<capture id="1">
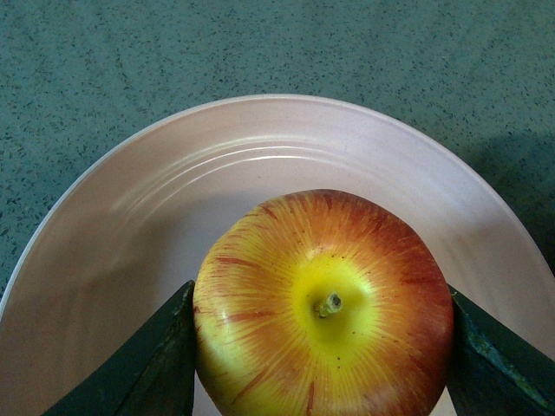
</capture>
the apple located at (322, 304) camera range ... 8.1 cm
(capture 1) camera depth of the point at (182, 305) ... 8.2 cm
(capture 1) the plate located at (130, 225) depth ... 14.2 cm
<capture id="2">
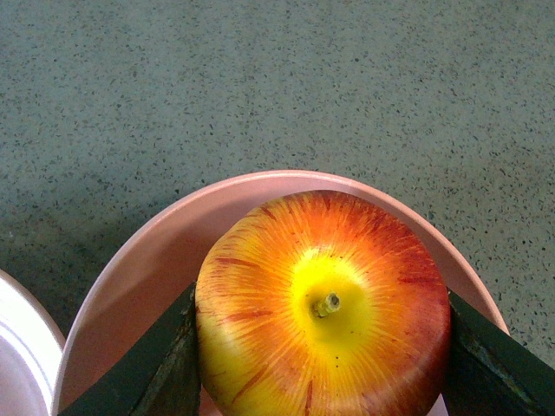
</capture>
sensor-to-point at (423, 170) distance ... 19.9 cm
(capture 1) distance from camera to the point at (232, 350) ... 7.5 cm
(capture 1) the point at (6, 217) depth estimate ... 15.1 cm
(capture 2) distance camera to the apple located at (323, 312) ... 7.9 cm
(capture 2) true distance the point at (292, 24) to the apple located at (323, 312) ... 23.2 cm
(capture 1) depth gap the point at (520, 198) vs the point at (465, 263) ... 3.4 cm
